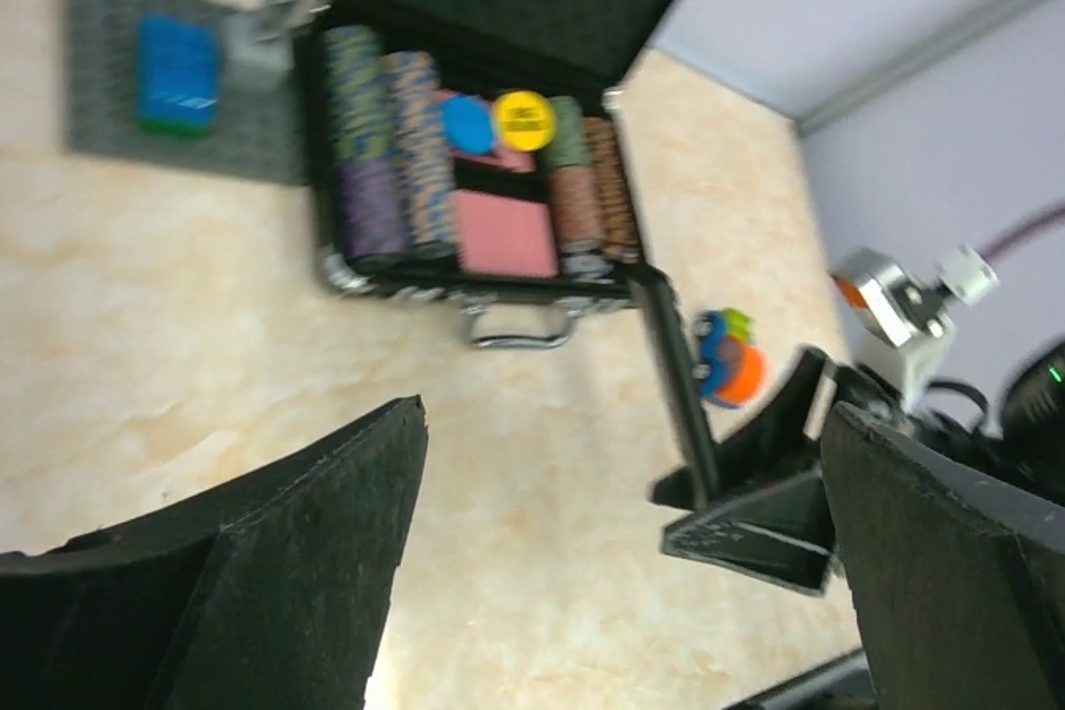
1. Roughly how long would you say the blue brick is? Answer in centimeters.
Maybe 6.3 cm.
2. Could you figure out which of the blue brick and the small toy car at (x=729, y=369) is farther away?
My answer is the small toy car.
